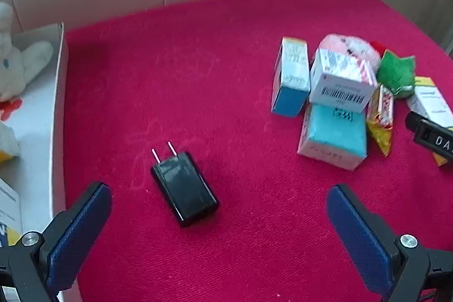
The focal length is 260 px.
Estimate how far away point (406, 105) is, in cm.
25.1
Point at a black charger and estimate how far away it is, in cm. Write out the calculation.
Pixel: (178, 177)
Edge pixels: (162, 192), (199, 171)
Size in pixels = √((199 − 162)² + (192 − 171)²) = 43 px
Actual size ≈ 2.7 cm
Distance = focal length × actual size / size in pixels = 260 × 2.7 / 43 = 16.3 cm
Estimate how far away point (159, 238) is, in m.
0.151
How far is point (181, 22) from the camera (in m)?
0.299
